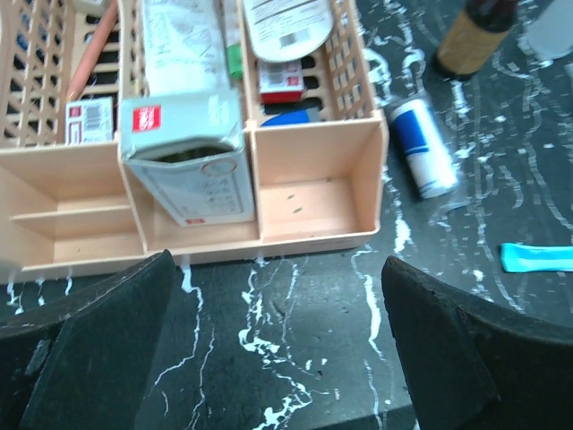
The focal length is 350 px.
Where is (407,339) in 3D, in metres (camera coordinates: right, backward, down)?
(0.043, -0.118, 0.041)

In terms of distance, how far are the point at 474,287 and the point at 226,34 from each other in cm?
30.6

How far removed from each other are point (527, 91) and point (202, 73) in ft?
1.017

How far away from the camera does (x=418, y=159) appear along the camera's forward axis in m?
0.288

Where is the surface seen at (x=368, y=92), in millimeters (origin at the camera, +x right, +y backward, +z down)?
(58, -231, -82)

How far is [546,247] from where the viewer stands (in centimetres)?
28.7

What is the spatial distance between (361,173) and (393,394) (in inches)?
6.48

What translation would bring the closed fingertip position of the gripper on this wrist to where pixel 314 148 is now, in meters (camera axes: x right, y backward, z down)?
(0.026, -0.096, -0.067)

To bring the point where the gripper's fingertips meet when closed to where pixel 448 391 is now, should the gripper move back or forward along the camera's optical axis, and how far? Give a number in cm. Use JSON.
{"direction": "back", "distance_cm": 5.9}

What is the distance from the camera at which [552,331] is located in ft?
0.234

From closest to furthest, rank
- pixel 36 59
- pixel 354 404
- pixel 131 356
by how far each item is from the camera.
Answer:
1. pixel 131 356
2. pixel 354 404
3. pixel 36 59

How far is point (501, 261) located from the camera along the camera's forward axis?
285mm

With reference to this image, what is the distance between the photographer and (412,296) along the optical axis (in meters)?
0.114

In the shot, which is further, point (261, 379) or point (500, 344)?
point (261, 379)

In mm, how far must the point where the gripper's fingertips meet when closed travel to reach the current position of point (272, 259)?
133

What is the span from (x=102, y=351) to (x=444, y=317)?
0.297 feet

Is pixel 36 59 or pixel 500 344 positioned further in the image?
pixel 36 59

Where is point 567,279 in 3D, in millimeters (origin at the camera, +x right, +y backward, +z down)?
(234, -282, 51)

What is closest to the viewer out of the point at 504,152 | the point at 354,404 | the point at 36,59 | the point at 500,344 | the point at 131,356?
the point at 500,344

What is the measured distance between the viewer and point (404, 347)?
12.2cm

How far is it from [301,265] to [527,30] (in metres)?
0.341

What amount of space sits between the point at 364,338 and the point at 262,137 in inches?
6.52

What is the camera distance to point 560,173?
0.312m

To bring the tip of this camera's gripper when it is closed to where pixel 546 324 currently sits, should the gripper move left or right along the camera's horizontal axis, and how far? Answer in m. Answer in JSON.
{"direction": "right", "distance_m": 0.062}

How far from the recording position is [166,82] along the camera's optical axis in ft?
0.937

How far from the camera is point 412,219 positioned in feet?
0.965

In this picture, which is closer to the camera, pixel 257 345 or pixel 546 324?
pixel 546 324
